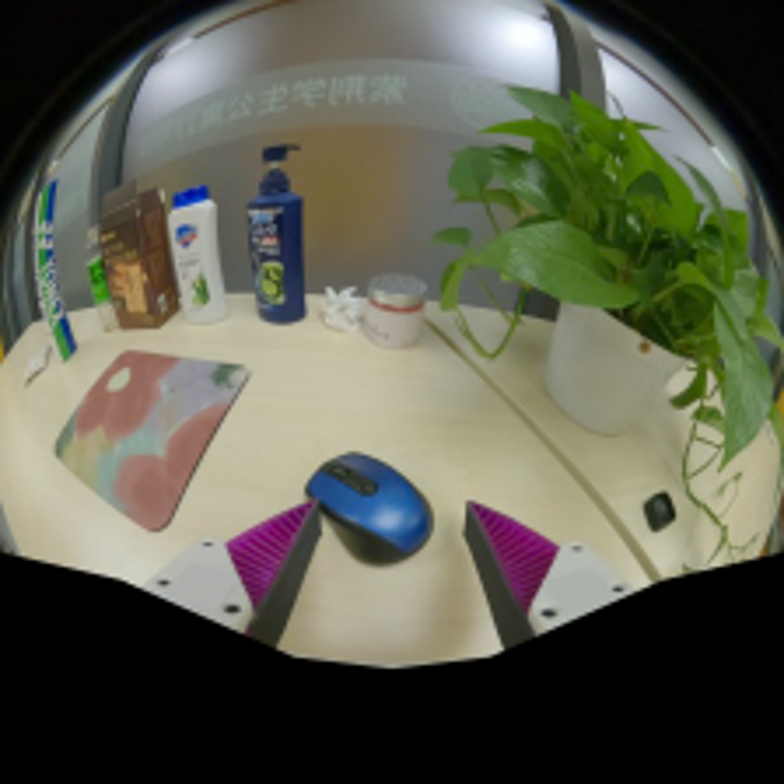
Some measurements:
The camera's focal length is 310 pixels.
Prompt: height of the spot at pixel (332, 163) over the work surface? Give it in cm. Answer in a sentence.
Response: Relative to the work surface, the height of the spot at pixel (332, 163) is 21.2 cm.

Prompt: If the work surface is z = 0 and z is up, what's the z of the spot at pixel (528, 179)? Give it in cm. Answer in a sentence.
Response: The spot at pixel (528, 179) is 22.0 cm above the work surface.

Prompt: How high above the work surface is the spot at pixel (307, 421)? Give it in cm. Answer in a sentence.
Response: Measured up from the work surface, the spot at pixel (307, 421) is at 0.0 cm.

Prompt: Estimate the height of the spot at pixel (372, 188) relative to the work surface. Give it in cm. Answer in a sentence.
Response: Relative to the work surface, the height of the spot at pixel (372, 188) is 16.7 cm.

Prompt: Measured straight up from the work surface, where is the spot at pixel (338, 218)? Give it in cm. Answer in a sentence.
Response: The spot at pixel (338, 218) is 10.6 cm above the work surface.

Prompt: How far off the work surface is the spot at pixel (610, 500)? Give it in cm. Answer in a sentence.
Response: Relative to the work surface, the height of the spot at pixel (610, 500) is 0.0 cm.

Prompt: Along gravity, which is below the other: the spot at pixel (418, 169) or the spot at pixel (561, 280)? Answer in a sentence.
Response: Of the spot at pixel (418, 169) and the spot at pixel (561, 280), the spot at pixel (561, 280) is lower.

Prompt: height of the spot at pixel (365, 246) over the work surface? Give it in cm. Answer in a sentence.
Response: Measured up from the work surface, the spot at pixel (365, 246) is at 5.6 cm.

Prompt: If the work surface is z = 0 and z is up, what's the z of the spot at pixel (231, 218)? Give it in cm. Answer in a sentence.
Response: Measured up from the work surface, the spot at pixel (231, 218) is at 11.8 cm.

